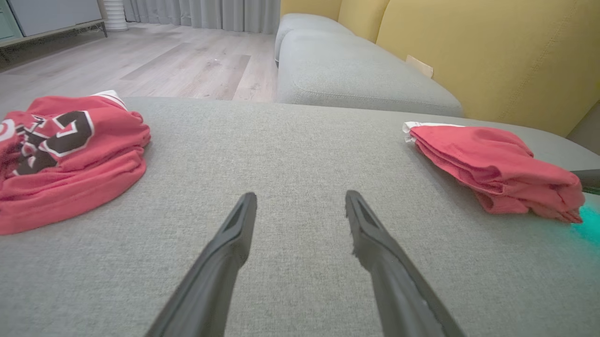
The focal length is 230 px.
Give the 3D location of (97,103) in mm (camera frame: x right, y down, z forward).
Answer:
(-263, -98, 287)

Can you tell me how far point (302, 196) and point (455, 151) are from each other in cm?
17.5

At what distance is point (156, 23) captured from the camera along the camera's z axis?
3114 millimetres

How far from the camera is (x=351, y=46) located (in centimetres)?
102.9

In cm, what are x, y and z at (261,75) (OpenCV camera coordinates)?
(-29.5, -79.9, 175.9)

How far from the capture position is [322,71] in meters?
0.689

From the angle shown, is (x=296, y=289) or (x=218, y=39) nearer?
(x=296, y=289)

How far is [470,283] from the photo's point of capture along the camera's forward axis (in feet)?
0.600

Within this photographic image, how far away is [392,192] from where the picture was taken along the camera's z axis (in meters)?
0.247

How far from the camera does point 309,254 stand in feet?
0.610

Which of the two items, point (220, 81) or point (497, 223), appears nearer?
point (497, 223)

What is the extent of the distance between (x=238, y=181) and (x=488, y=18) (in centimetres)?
91.9

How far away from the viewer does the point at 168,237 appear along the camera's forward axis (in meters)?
0.184

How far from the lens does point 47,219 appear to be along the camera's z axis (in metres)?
0.177

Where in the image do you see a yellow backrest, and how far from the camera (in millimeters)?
(492, 56), 649 millimeters

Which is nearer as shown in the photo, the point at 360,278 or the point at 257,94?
the point at 360,278

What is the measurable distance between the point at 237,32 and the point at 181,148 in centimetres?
357.5

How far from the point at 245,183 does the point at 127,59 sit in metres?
2.188
